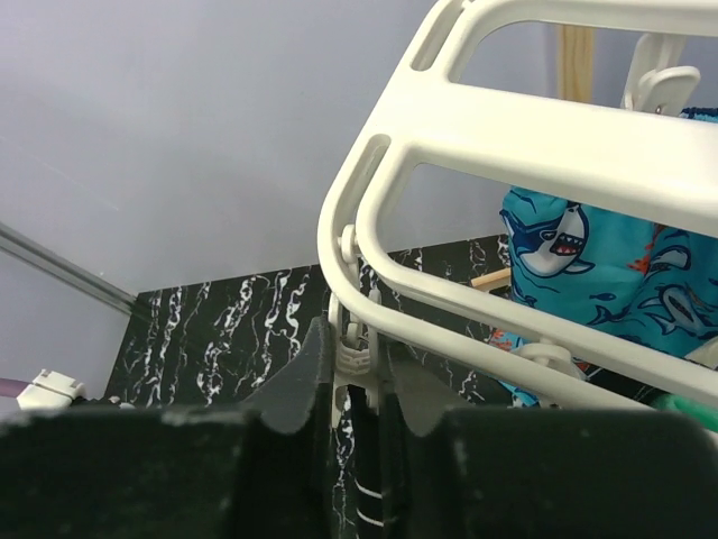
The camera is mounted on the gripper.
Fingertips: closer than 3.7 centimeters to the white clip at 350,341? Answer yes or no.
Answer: yes
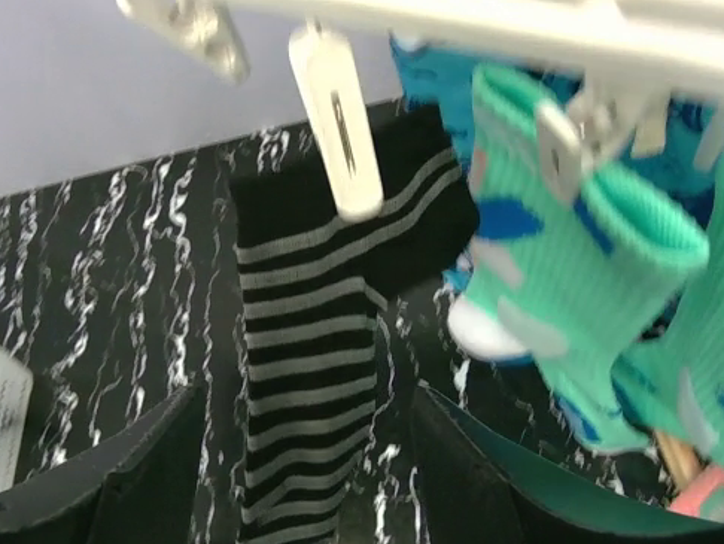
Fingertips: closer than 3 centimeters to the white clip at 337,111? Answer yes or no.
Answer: no
